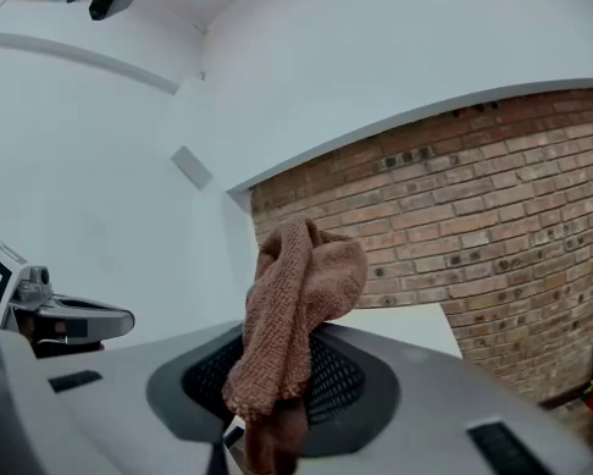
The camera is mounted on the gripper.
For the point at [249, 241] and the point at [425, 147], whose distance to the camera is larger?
the point at [249, 241]
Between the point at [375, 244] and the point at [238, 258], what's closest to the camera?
the point at [375, 244]
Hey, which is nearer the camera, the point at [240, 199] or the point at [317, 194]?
the point at [317, 194]
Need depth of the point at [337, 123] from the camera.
0.636 meters
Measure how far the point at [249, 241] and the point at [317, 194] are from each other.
0.450 meters
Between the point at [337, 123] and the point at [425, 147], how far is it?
0.367 meters
